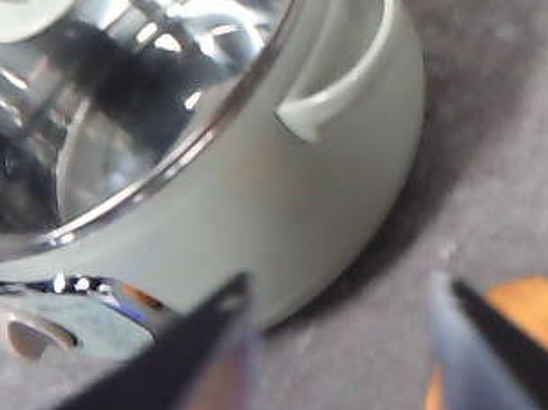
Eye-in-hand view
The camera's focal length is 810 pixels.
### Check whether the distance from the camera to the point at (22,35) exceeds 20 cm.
yes

